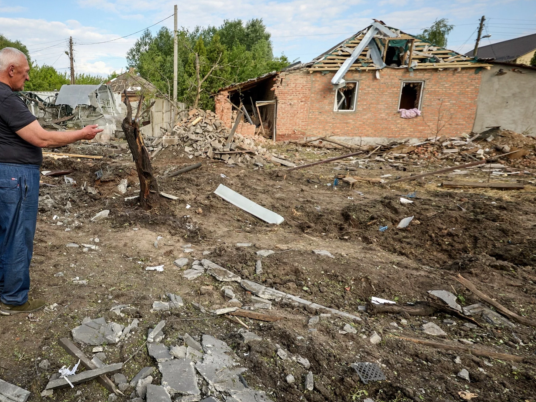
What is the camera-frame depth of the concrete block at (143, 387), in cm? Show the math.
Edges: (149, 375), (139, 397)
True size parallel to the image plane ≈ 15.6 cm
Size in the image = sqrt((149 - 139)^2 + (397 - 375)^2) = 24 px
Focal length ≈ 330 px
Distance = focal length * true size / size in the image = 330 * 15.6 / 24 = 214.5 cm
